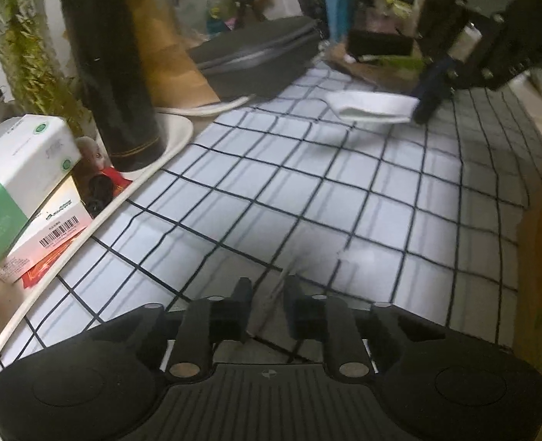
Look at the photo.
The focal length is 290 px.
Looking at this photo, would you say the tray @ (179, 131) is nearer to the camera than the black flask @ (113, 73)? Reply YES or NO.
NO
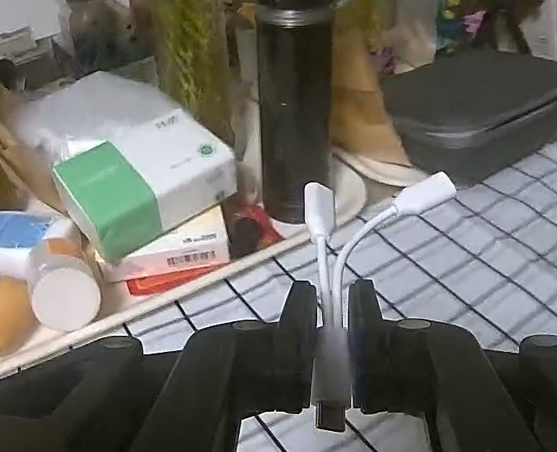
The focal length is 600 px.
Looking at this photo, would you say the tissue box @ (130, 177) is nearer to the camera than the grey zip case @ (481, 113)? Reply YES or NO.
YES
